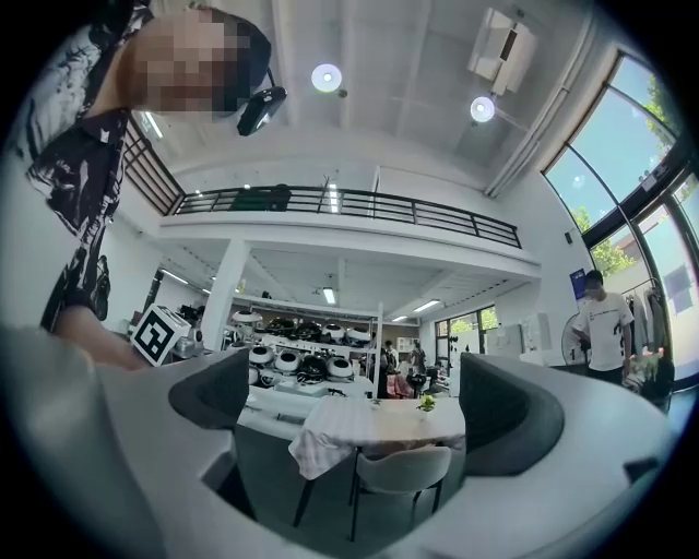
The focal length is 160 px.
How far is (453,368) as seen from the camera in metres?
4.363

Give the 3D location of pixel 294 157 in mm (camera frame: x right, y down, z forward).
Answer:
(-1298, -2801, 3408)

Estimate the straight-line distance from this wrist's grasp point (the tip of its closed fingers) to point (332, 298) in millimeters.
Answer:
4106

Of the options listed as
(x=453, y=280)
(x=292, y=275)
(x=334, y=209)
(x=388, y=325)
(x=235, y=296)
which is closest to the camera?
(x=235, y=296)

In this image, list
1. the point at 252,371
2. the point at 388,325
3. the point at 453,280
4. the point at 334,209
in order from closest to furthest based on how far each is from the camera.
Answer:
the point at 252,371, the point at 334,209, the point at 453,280, the point at 388,325

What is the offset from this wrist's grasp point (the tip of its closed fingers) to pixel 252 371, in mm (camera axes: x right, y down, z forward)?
(-1120, 1110, 1521)

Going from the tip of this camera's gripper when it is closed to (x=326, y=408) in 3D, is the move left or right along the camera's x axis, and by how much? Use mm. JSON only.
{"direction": "left", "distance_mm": 149}

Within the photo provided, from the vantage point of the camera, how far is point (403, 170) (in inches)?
137.60

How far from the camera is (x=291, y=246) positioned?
228.7 centimetres

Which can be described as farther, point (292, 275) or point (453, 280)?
point (292, 275)

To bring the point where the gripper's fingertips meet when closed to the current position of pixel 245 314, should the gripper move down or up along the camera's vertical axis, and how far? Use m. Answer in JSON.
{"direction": "down", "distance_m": 0.497}

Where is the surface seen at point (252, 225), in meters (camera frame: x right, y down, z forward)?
(-1.479, -0.749, 2.308)

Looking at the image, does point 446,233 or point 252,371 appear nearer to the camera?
point 252,371

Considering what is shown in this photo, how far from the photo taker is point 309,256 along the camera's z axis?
3107mm

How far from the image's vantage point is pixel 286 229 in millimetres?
2281

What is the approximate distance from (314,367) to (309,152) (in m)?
4.348

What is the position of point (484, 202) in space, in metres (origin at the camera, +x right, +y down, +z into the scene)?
(3.468, -1.813, 3.309)

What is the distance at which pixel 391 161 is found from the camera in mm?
3381

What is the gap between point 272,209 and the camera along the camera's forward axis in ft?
9.205

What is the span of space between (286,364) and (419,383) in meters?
1.812

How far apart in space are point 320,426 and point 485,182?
5631 millimetres

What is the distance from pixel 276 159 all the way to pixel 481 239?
472.4 cm

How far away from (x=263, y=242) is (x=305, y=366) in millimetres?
1780

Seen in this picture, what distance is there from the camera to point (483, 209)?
3.221m

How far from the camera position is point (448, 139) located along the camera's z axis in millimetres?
3092

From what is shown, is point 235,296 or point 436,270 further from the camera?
point 436,270

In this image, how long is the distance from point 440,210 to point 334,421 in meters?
3.566
